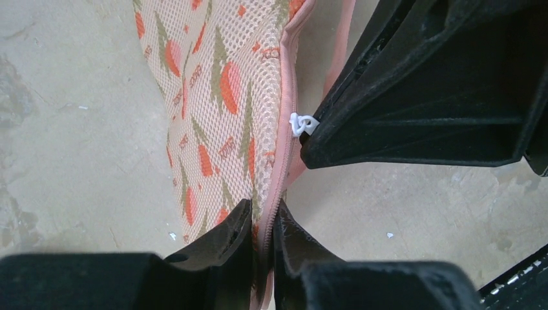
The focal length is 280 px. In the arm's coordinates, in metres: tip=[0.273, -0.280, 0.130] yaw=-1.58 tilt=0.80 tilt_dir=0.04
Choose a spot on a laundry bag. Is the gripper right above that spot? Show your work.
Laundry bag: at (213, 97)
Spot straight below the gripper: (275, 177)
Gap right in the image ≈ -0.033 m
Gap up in the image ≈ 0.060 m
Image right, in the arm's axes = (cos(yaw), sin(yaw)) = (cos(-1.58), sin(-1.58)) = (-0.009, -1.000)
Image up, in the arm's axes = (-sin(yaw), cos(yaw)) = (1.000, -0.009)
Move = gap right × image right + gap up × image up = -0.033 × (-0.009, -1.000) + 0.060 × (1.000, -0.009) = (0.060, 0.032) m
Goal = tip + move = (0.273, -0.280) + (0.060, 0.032) = (0.333, -0.248) m
Length of the move = √(0.060² + 0.032²) = 0.068 m
Lined up (within 0.02 m)? 0.068 ≥ 0.02, so no
